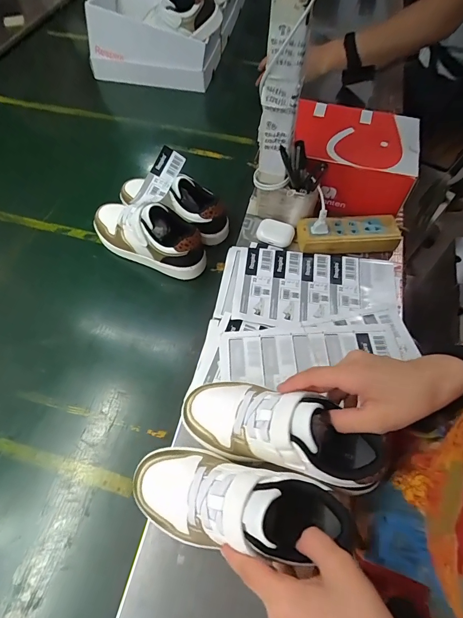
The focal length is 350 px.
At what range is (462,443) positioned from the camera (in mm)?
297

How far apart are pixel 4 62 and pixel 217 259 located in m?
1.005

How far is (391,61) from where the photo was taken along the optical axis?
0.805 m

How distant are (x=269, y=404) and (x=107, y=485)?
226 mm

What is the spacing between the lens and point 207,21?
776 mm

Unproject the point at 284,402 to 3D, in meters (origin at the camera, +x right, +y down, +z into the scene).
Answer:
(0.052, 0.092, 0.346)

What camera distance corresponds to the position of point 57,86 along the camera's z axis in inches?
44.40

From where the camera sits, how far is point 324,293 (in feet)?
1.727

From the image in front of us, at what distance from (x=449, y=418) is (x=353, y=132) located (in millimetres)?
467

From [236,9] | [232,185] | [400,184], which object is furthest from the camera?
[236,9]

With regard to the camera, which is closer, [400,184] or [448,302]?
[400,184]

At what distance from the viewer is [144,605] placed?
33.9cm

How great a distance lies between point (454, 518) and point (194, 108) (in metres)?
0.982

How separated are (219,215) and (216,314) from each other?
176mm

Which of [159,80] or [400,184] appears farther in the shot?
[159,80]

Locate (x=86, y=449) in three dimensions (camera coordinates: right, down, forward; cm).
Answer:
(-18.0, 17.5, 44.0)

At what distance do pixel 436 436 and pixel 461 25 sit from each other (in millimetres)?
832

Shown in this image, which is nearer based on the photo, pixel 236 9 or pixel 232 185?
pixel 232 185

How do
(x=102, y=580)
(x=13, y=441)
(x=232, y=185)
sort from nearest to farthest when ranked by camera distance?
1. (x=102, y=580)
2. (x=13, y=441)
3. (x=232, y=185)

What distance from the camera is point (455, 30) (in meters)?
0.725

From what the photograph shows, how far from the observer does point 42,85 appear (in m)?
1.115

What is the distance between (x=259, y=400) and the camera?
36.3cm

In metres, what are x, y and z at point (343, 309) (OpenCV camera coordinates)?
(0.161, 0.000, 0.511)
